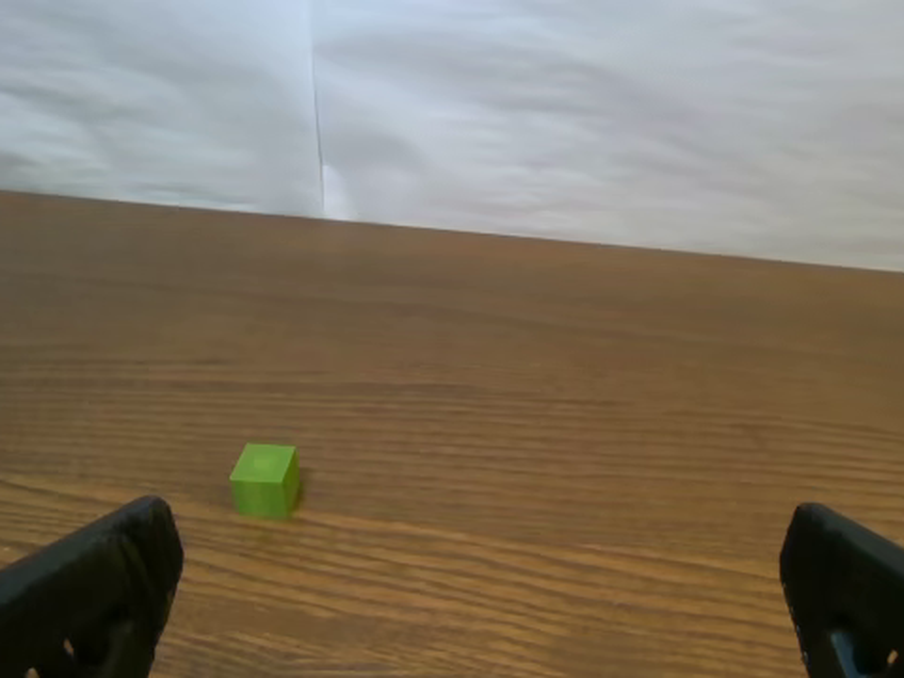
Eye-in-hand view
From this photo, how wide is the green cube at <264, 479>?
3.4 centimetres
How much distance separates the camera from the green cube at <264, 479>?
30.6 centimetres
